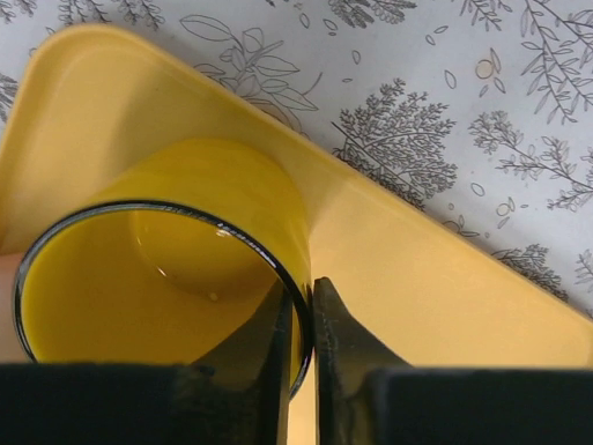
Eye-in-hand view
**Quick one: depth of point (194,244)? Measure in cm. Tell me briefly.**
About 20.2 cm.

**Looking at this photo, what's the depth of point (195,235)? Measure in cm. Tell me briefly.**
Somewhere near 20.1 cm.

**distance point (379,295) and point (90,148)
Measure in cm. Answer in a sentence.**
It's about 15.0 cm.

